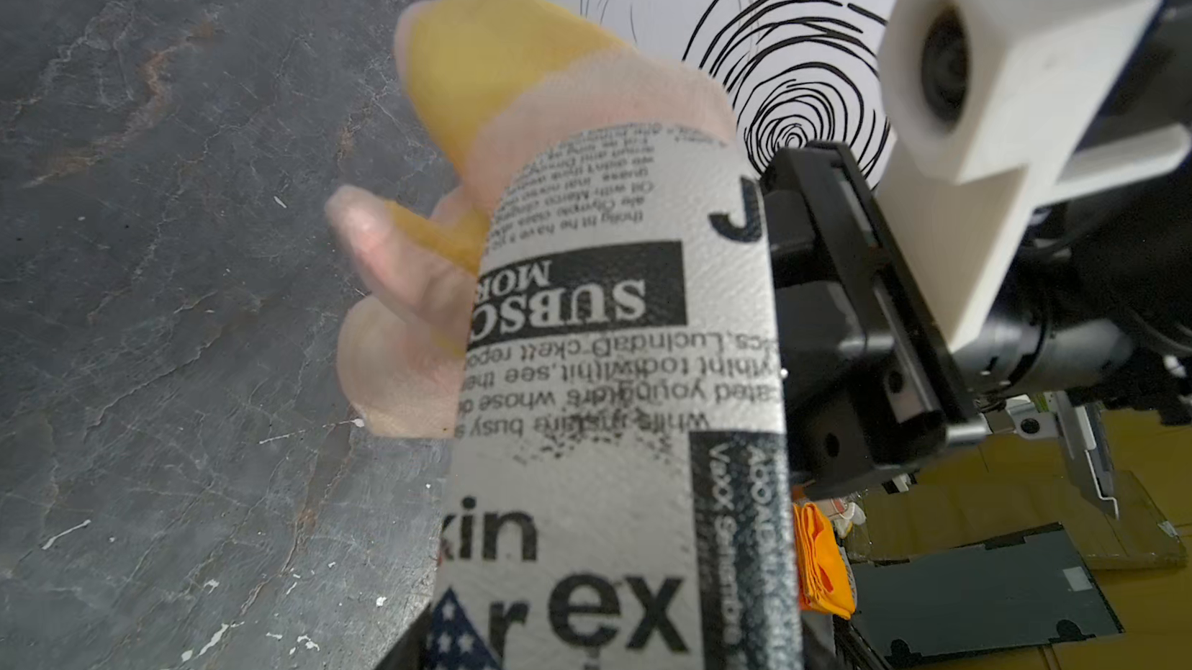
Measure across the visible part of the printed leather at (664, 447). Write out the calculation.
Physical size ≈ 5.7 cm
Opposite edges: (453, 447), (785, 447)
Size in the image = 785 - 453 = 332 px
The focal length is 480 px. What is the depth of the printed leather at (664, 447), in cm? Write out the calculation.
Depth = focal length * physical size / size in the image = 480 * 5.7 / 332 = 8.2 cm
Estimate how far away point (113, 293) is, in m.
0.245
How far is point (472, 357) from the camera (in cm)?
9.3
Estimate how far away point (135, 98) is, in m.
0.284
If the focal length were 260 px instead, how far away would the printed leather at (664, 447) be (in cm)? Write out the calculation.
Depth = focal length * physical size / size in the image = 260 * 5.7 / 332 = 4.5 cm
